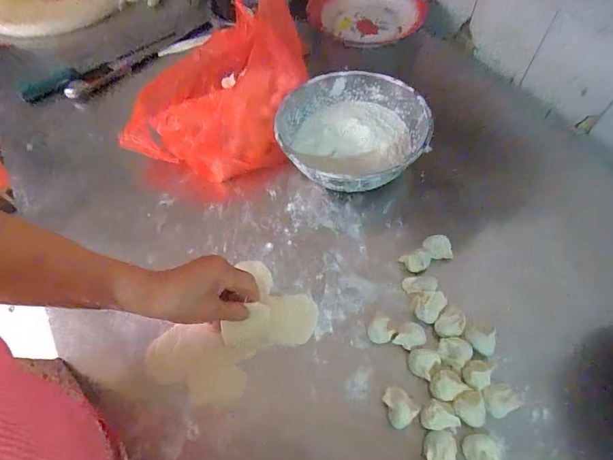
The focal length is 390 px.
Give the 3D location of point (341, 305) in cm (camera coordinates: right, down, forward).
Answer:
(4.6, 10.0, 51.2)

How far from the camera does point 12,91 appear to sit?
2.503 ft

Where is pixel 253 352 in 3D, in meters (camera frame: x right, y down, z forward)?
(-0.064, 0.147, 0.467)

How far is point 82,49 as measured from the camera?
2.676 feet

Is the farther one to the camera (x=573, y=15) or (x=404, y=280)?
(x=573, y=15)

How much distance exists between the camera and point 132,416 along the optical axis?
43.1 cm

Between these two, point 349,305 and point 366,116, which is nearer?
point 349,305

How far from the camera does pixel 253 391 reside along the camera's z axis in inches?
17.94

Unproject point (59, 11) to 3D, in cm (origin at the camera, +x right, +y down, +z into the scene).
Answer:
(-54.6, -48.3, 85.9)

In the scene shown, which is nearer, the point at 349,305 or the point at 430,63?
the point at 349,305

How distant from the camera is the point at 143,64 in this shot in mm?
728

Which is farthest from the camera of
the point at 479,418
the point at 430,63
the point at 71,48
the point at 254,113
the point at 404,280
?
the point at 430,63

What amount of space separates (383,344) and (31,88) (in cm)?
81.4

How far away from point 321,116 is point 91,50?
53.6 centimetres

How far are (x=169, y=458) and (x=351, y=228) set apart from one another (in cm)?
36.0

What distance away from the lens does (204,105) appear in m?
0.543

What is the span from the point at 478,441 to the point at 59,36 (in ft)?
3.470

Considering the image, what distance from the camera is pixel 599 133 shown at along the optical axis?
0.680 meters

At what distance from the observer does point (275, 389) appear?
0.458 metres

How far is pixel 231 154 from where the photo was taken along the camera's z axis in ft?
1.947

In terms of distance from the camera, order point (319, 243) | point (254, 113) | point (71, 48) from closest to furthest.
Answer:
1. point (319, 243)
2. point (254, 113)
3. point (71, 48)

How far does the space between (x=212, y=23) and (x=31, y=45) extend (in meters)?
0.404

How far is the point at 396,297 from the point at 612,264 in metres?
0.306
